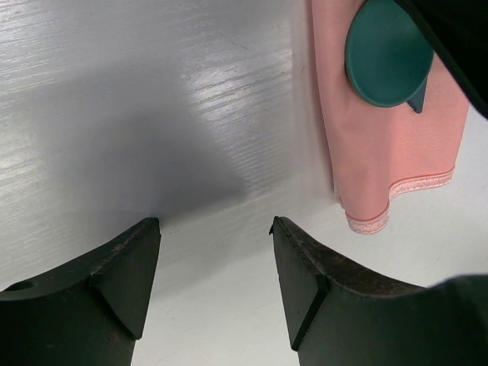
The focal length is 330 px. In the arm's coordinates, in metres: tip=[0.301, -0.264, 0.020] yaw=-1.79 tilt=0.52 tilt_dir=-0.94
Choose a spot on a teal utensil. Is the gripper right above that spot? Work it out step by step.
Teal utensil: at (389, 54)
Going straight down, the gripper lands at: (207, 209)
Offset right in the picture ≈ 0.075 m
Offset up in the picture ≈ 0.069 m
Picture right, in the arm's axes = (cos(yaw), sin(yaw)) = (cos(-1.79), sin(-1.79)) = (-0.217, -0.976)
Picture up, in the arm's axes = (-sin(yaw), cos(yaw)) = (0.976, -0.217)
Move = offset right × picture right + offset up × picture up = 0.075 × (-0.217, -0.976) + 0.069 × (0.976, -0.217) = (0.051, -0.088) m
Target = tip + move = (0.301, -0.264) + (0.051, -0.088) = (0.352, -0.352) m
Length of the move = √(0.051² + (-0.088)²) = 0.102 m
Lined up (within 0.02 m)? 0.102 ≥ 0.02, so no
